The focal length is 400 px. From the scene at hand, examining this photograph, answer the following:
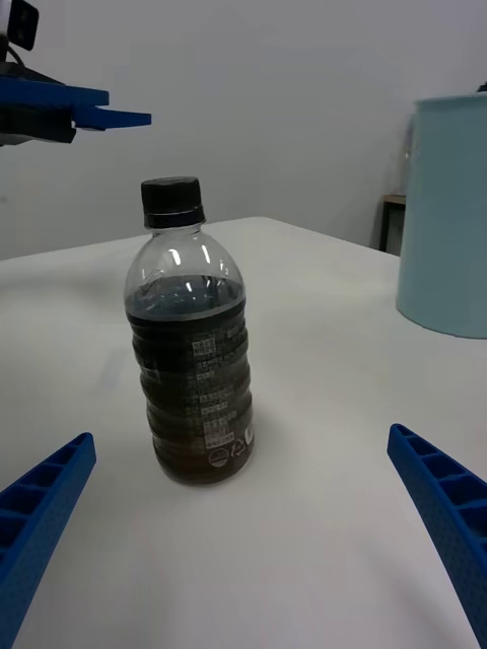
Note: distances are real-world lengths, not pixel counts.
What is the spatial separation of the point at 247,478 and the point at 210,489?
0.081 feet

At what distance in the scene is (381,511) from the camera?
0.759 feet

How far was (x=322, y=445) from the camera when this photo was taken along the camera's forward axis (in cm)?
28.2

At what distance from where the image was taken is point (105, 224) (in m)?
1.315

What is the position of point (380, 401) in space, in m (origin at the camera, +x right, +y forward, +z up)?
(0.115, 0.323, -0.060)

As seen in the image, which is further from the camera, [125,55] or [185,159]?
[185,159]

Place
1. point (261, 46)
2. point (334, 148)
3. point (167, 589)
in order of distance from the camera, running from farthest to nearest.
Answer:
1. point (334, 148)
2. point (261, 46)
3. point (167, 589)

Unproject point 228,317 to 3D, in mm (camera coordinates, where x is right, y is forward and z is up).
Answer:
(-5, 210, 5)

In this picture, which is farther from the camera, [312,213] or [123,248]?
[312,213]

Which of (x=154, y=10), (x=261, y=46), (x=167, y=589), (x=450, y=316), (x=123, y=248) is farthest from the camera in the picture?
(x=261, y=46)

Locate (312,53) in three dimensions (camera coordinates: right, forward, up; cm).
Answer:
(26.9, 143.5, 100.1)

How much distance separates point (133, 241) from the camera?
0.855 m

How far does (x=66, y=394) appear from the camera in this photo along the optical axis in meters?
0.356

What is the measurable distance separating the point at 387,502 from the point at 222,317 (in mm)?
149

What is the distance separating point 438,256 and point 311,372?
0.571 ft

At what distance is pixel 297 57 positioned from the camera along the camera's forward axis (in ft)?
4.635

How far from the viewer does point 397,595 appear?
0.621 feet

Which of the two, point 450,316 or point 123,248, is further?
point 123,248

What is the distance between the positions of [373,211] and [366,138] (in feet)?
1.087

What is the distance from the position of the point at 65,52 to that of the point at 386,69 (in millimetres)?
1233

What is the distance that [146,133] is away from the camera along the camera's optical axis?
1.267 m

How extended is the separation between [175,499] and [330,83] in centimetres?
168.5

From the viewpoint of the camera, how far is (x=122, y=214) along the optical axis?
1.331 metres
